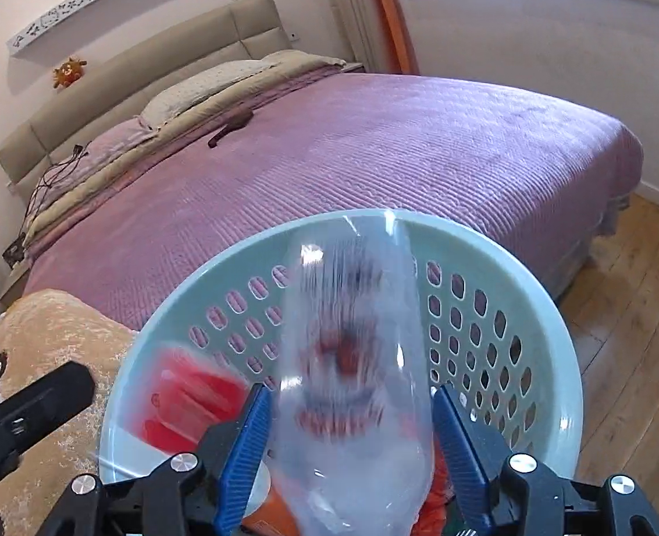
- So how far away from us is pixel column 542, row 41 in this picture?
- 113.5 cm.
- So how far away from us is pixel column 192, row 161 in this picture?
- 113.0 cm.
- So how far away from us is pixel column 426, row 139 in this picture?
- 71.1 cm.
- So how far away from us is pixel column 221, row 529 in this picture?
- 5.8 cm.
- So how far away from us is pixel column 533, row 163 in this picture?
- 55.6 cm.
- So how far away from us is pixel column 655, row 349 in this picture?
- 64.7 cm.
